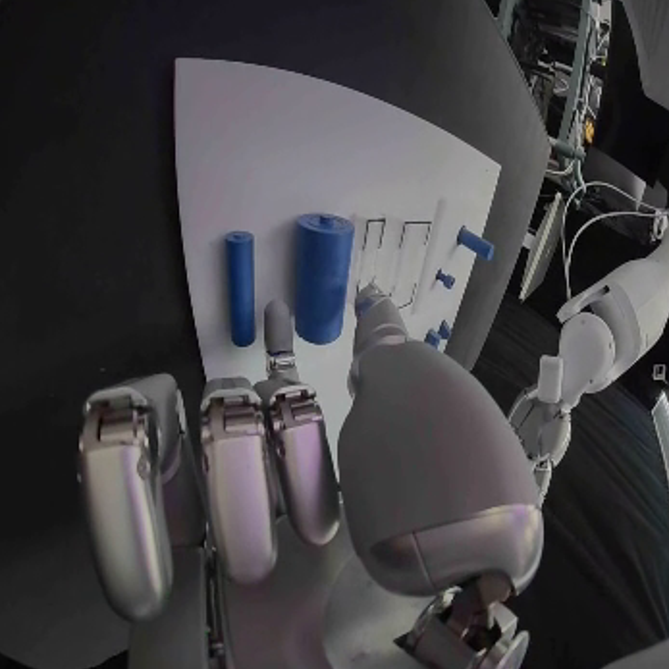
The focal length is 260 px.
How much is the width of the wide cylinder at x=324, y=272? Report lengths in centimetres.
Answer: 3.0 centimetres
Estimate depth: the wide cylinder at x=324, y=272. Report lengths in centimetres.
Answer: 13.9 centimetres
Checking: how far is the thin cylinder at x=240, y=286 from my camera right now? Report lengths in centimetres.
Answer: 12.1 centimetres
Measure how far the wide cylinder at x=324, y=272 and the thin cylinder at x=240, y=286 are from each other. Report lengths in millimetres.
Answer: 46 millimetres
